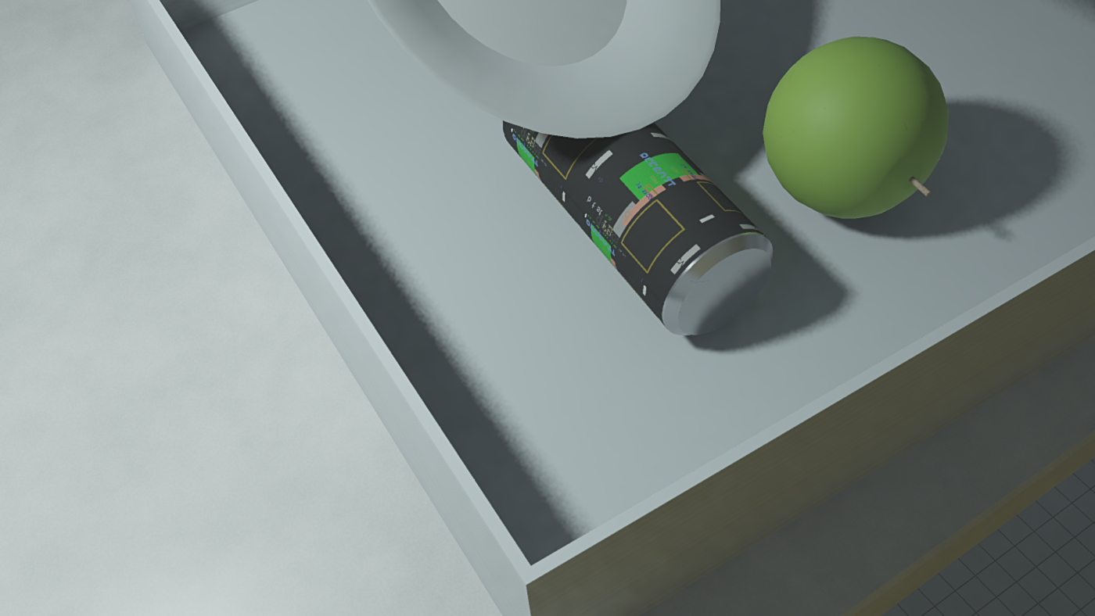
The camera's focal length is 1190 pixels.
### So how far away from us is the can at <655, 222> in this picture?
About 18.2in.

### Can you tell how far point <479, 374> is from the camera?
About 19.0in.

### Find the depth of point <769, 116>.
About 19.6in.

